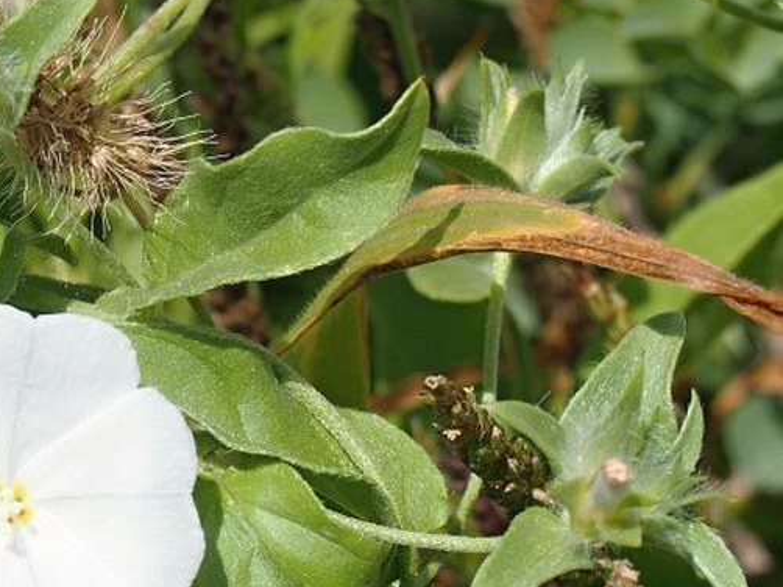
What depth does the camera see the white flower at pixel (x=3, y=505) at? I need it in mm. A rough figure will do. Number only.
162

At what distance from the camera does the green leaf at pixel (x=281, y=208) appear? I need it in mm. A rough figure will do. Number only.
171

